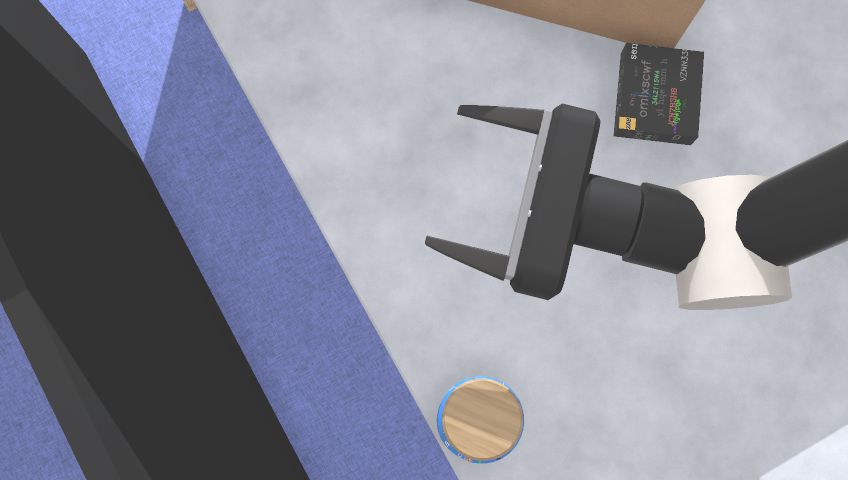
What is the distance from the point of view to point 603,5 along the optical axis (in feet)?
2.766

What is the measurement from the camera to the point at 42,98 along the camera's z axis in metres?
1.084

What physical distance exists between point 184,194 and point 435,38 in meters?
0.827

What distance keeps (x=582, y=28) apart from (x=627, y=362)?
0.306 m

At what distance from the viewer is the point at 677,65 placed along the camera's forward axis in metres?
0.869

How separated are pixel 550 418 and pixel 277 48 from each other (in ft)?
1.357

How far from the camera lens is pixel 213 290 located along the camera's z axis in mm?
1583

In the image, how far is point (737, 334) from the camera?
0.849m

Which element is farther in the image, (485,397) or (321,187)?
(321,187)

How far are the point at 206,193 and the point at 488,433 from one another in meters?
1.005

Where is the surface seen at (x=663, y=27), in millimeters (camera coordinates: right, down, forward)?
(208, -185, 851)

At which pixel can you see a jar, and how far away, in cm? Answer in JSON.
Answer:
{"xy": [480, 420], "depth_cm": 72.4}

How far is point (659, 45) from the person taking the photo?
2.910 feet

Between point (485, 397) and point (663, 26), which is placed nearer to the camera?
point (485, 397)

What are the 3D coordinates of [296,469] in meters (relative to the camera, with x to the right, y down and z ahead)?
(-0.188, 0.339, 1.446)

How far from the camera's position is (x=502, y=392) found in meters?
0.728

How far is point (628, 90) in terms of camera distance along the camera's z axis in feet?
2.837

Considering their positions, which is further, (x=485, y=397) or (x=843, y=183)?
(x=485, y=397)
